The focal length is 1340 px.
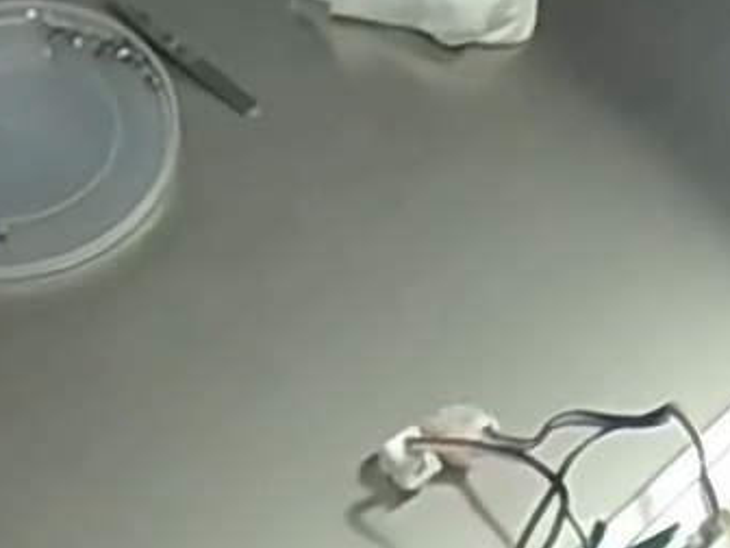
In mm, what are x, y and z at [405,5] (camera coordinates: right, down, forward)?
(21, -141, 708)

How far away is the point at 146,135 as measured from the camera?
2.251ft

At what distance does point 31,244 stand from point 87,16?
0.143m

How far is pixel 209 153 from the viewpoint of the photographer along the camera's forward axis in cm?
68.4

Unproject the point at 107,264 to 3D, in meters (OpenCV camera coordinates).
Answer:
(-0.126, -0.005, 0.662)

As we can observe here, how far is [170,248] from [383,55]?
0.551 ft

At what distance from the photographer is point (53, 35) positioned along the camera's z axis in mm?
714

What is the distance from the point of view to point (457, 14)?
27.60 inches

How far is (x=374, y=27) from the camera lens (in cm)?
73.6

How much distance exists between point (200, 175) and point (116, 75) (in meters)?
0.075

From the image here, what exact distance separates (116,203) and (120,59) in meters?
0.089

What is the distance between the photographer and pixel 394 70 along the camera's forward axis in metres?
0.744

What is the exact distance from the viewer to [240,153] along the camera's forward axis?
685 millimetres

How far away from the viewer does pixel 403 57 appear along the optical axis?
2.421 ft

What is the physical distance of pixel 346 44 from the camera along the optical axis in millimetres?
747

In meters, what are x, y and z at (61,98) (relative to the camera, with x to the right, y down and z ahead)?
(-0.155, -0.089, 0.692)
